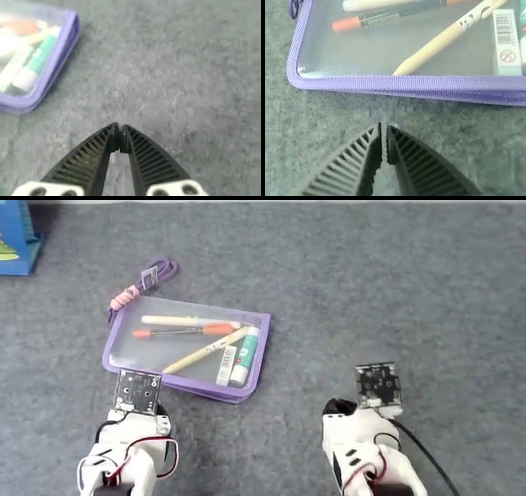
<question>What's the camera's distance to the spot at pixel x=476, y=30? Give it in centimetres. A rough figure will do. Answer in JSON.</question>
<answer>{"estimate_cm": 21}</answer>
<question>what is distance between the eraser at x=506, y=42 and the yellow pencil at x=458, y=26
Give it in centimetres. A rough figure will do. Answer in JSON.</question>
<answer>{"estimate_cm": 4}</answer>
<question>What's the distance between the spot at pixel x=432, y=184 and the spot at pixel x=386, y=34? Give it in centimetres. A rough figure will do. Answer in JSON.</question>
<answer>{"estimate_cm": 16}</answer>
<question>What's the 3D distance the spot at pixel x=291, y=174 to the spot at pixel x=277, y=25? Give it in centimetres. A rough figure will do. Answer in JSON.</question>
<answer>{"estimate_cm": 15}</answer>
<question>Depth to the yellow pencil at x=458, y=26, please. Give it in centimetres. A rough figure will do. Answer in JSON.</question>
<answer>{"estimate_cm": 21}</answer>
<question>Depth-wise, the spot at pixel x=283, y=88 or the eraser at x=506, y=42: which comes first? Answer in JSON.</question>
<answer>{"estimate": "eraser at x=506, y=42"}</answer>
